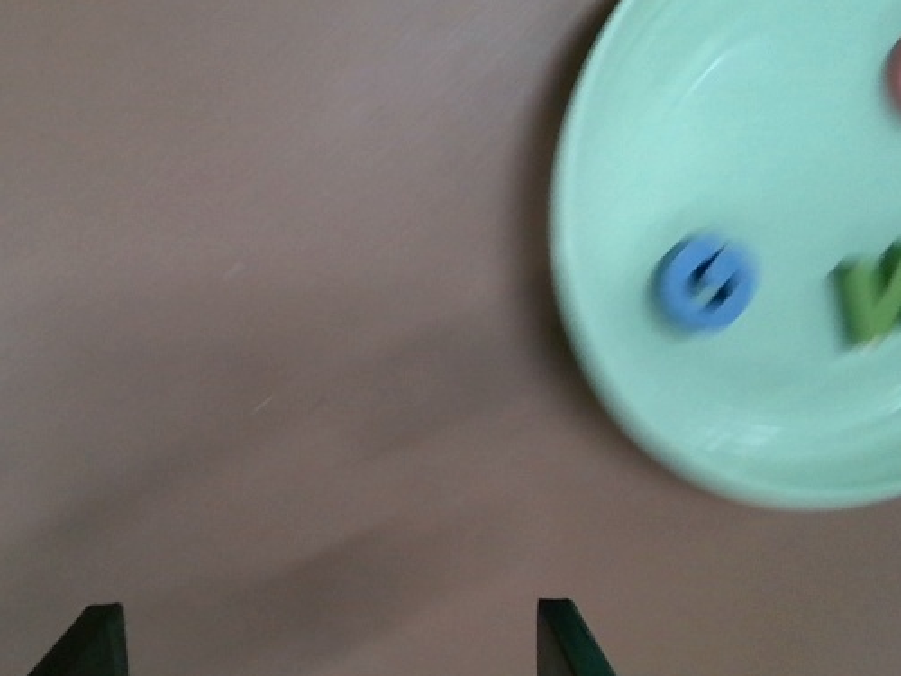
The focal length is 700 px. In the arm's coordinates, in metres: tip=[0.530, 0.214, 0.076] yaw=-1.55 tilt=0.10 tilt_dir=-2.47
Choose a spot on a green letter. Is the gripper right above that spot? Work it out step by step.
Green letter: pixel (891, 292)
Where the gripper would land: (329, 487)
Gap right in the image ≈ 0.192 m
Gap up in the image ≈ 0.065 m
Image right, in the arm's axes = (cos(yaw), sin(yaw)) = (cos(-1.55), sin(-1.55)) = (0.021, -1.000)
Image up, in the arm's axes = (-sin(yaw), cos(yaw)) = (1.000, 0.021)
Move = gap right × image right + gap up × image up = 0.192 × (0.021, -1.000) + 0.065 × (1.000, 0.021) = (0.069, -0.191) m
New position = tip + move = (0.530, 0.214) + (0.069, -0.191) = (0.599, 0.023) m
Length of the move = √(0.069² + (-0.191)²) = 0.203 m
Lined up (within 0.02 m)? 0.203 ≥ 0.02, so no
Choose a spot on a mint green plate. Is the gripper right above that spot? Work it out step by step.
Mint green plate: pixel (730, 112)
Where the gripper would land: (329, 487)
Gap right in the image ≈ 0.134 m
Gap up in the image ≈ 0.124 m
Image right, in the arm's axes = (cos(yaw), sin(yaw)) = (cos(-1.55), sin(-1.55)) = (0.021, -1.000)
Image up, in the arm's axes = (-sin(yaw), cos(yaw)) = (1.000, 0.021)
Move = gap right × image right + gap up × image up = 0.134 × (0.021, -1.000) + 0.124 × (1.000, 0.021) = (0.127, -0.131) m
New position = tip + move = (0.530, 0.214) + (0.127, -0.131) = (0.657, 0.083) m
Length of the move = √(0.127² + (-0.131)²) = 0.182 m
Lined up (within 0.02 m)? 0.182 ≥ 0.02, so no
